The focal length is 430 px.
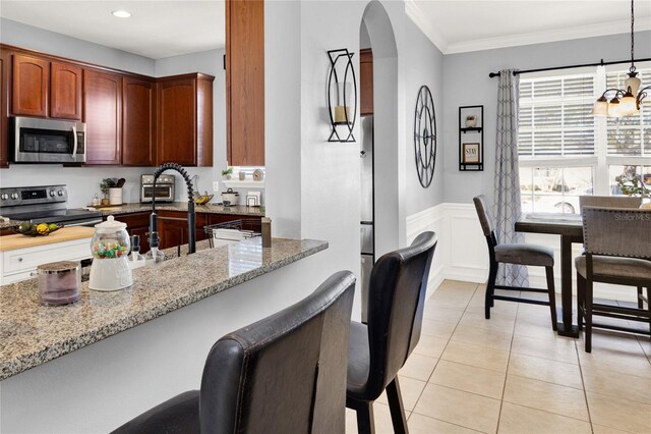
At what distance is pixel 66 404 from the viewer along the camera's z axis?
101 cm

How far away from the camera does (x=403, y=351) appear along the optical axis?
1.42 m

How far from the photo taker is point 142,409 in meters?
1.23

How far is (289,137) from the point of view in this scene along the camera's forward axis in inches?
76.2

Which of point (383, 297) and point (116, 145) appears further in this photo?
point (116, 145)

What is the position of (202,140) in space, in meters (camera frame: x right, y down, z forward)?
(-1.37, -0.86, 4.77)

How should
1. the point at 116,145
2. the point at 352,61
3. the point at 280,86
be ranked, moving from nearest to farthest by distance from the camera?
the point at 280,86
the point at 352,61
the point at 116,145

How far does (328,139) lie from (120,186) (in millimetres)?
3540

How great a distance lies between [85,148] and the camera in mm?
4230

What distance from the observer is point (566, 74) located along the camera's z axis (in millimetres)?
4434

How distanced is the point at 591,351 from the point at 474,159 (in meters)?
2.42

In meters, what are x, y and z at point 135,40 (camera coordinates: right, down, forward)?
(-1.98, -1.84, 4.46)

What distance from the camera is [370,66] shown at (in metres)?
3.56

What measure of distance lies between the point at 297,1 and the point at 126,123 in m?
3.41

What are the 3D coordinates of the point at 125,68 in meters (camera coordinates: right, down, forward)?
(-2.27, -1.68, 4.87)

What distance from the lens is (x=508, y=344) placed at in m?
3.17

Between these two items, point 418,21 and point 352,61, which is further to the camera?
point 418,21

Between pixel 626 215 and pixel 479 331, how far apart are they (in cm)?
134

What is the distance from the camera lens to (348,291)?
89 cm

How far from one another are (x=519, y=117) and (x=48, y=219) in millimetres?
4747

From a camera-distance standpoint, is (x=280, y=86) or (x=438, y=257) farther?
(x=438, y=257)

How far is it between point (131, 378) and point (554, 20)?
4.62m

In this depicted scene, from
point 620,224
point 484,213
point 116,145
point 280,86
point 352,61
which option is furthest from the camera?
point 116,145
